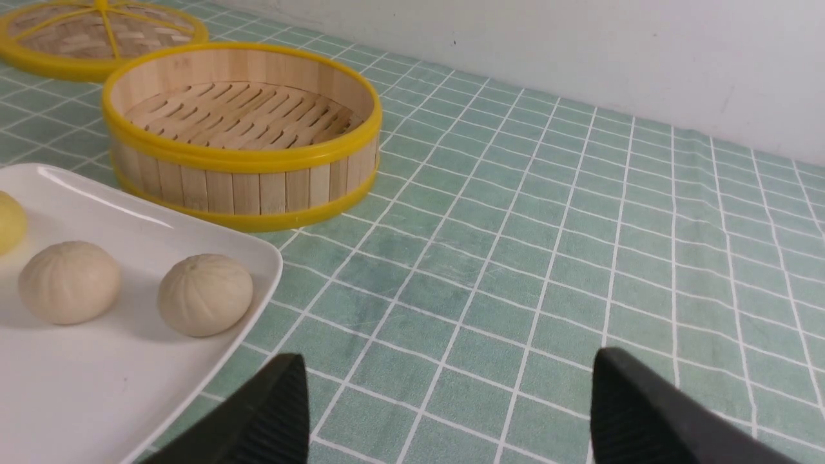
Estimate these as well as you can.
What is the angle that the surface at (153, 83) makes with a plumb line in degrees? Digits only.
6
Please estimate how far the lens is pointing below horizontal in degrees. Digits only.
35
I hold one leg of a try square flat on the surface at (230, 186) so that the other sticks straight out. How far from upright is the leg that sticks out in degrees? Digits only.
84
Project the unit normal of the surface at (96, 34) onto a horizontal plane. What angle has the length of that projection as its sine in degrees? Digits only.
13
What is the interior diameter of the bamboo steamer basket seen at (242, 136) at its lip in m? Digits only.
0.21
